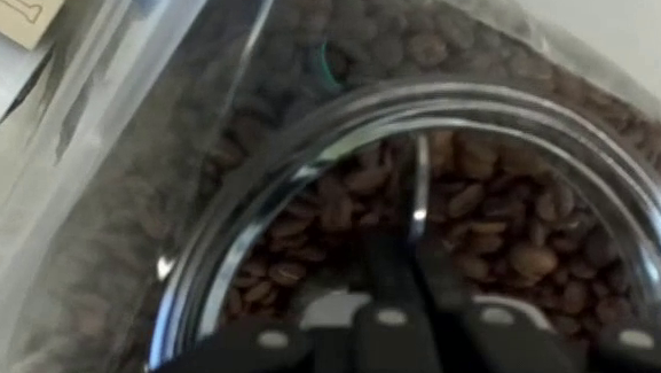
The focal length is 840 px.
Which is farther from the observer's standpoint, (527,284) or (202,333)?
(527,284)

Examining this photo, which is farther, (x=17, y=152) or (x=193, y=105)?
(x=17, y=152)

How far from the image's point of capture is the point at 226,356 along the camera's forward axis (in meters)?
0.114

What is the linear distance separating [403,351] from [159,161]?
0.315 ft

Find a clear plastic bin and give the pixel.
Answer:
(136, 75)

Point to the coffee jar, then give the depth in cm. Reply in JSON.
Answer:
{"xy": [439, 106], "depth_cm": 17.7}

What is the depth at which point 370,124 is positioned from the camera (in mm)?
173

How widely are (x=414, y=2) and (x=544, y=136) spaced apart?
4.6 centimetres

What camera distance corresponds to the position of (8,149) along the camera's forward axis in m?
0.335

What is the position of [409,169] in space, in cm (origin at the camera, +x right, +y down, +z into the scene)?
(1.8, -0.4, 19.4)

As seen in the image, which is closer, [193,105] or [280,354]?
[280,354]

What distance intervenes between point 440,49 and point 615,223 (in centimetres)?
5.5

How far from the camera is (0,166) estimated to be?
33.6 centimetres

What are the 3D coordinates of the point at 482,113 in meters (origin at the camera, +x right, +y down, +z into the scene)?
(0.031, -0.015, 0.180)

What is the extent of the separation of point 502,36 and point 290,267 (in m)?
0.078

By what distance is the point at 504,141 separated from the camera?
0.613 feet

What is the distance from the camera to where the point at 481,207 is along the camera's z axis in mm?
206

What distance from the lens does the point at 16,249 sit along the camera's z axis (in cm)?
27.0

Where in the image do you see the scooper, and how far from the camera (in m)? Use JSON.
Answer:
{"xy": [422, 183], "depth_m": 0.193}

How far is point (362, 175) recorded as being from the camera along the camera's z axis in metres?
0.197
